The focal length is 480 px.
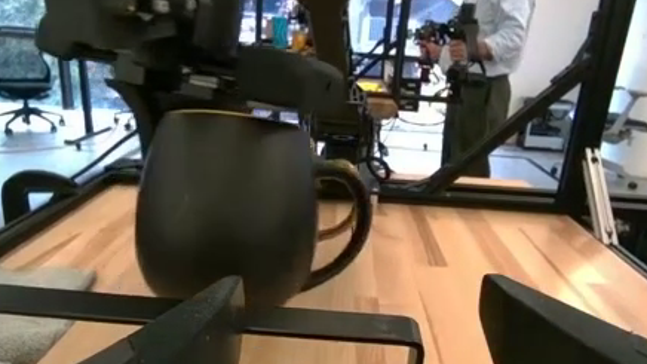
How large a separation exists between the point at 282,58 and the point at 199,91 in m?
0.059

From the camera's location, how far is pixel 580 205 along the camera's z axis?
0.768 meters

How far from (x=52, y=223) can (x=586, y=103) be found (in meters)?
0.782

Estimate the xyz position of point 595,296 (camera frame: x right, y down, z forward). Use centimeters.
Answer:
(29.8, 12.5, 52.1)

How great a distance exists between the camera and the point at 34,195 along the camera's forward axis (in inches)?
26.27

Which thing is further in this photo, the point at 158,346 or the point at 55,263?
the point at 55,263

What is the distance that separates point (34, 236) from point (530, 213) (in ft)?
2.348

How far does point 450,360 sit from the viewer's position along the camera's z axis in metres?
0.394

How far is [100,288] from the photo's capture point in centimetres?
45.3

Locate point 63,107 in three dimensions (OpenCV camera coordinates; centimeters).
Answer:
(-254.6, -72.2, 467.5)

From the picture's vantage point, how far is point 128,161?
826 mm

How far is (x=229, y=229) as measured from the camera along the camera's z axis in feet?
0.803

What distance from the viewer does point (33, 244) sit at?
0.542 m

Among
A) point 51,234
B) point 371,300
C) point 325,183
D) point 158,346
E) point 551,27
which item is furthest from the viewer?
point 551,27

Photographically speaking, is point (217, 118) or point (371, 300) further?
point (371, 300)

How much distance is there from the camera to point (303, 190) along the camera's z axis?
0.267 m

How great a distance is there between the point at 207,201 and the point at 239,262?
0.036 meters

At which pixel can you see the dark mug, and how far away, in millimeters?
[230,202], 245 millimeters
